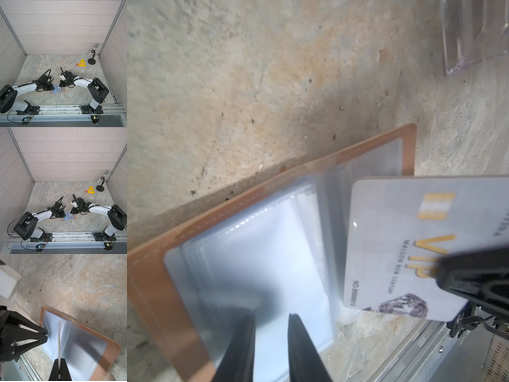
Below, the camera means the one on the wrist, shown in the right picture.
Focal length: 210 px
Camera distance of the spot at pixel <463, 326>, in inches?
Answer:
About 14.7 inches.
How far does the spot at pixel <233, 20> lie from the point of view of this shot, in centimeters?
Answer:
Estimated at 7.3 centimeters.
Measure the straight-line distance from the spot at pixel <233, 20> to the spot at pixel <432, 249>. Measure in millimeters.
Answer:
~116 millimeters
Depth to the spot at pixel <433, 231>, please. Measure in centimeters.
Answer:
Around 10.0 centimeters.
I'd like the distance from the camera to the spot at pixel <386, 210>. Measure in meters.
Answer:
The spot at pixel <386, 210> sits about 0.096 meters away.
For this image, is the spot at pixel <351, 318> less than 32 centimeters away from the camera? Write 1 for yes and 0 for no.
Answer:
1
